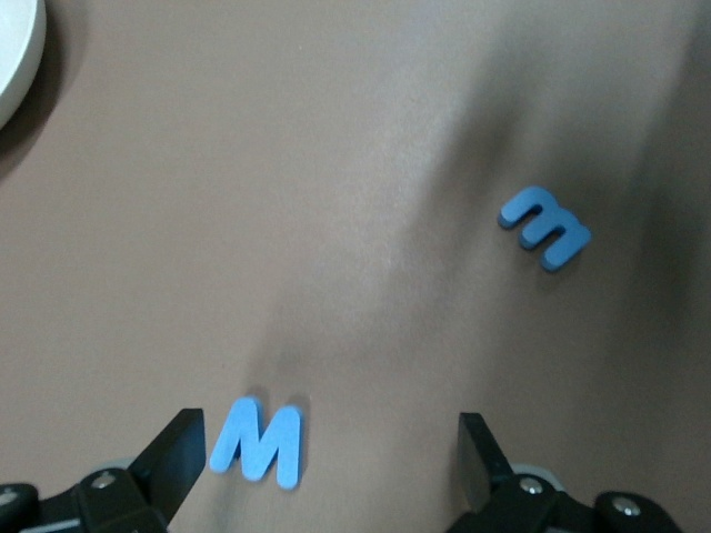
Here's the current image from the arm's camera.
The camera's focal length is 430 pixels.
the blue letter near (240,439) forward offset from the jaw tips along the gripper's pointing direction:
1.6 centimeters
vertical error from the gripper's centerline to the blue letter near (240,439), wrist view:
1.0 centimeters down
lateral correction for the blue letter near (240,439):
4.0 centimeters to the left
